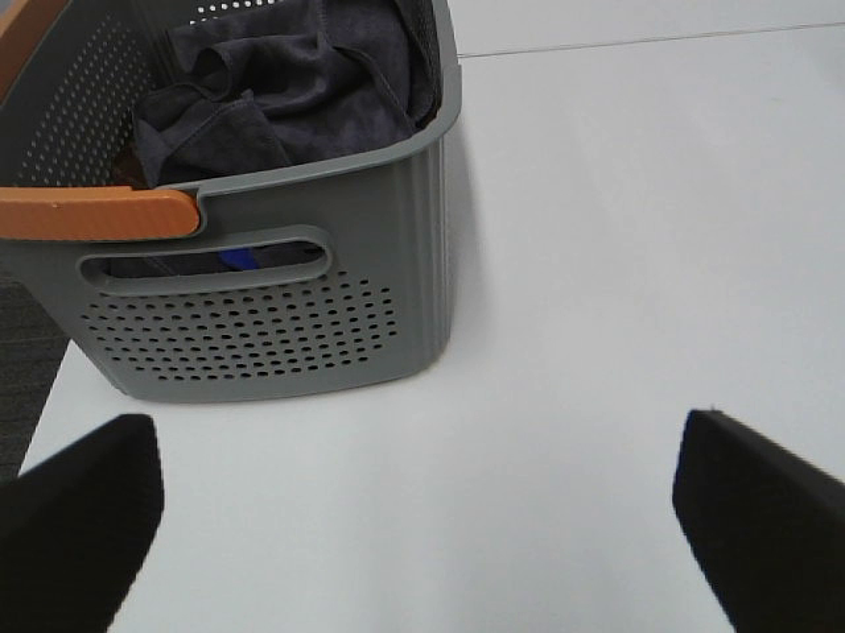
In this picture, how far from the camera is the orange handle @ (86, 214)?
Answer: It's 0.279 m away.
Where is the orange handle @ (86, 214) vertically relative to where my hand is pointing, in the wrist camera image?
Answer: Move 0.003 m up.
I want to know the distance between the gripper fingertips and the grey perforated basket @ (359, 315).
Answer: Roughly 0.247 m.
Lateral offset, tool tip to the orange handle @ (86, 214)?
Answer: Estimate: 0.139 m to the left.
